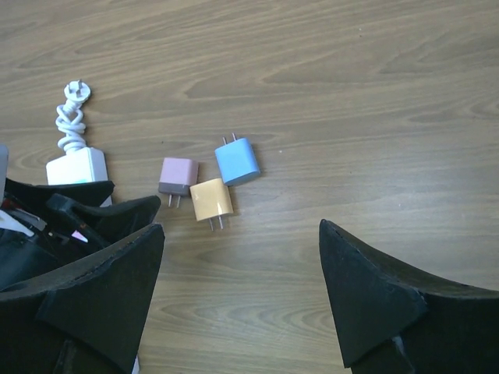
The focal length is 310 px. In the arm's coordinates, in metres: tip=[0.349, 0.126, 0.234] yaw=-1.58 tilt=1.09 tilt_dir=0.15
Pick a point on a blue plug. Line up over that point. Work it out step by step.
Blue plug: pixel (238, 165)
Going straight down, the gripper lands at: (302, 239)
Offset right in the picture ≈ -0.064 m
Offset up in the picture ≈ 0.082 m
Picture right, in the arm's axes = (cos(yaw), sin(yaw)) = (cos(-1.58), sin(-1.58)) = (-0.009, -1.000)
Picture up, in the arm's axes = (-sin(yaw), cos(yaw)) = (1.000, -0.009)
Move = offset right · picture right + offset up · picture up = -0.064 · (-0.009, -1.000) + 0.082 · (1.000, -0.009) = (0.083, 0.063) m
Target = tip + move = (0.349, 0.126) + (0.083, 0.063) = (0.432, 0.189) m
Length of the move = √(0.083² + 0.063²) = 0.104 m
Lined up to begin with (within 0.02 m)? 0.104 ≥ 0.02, so no
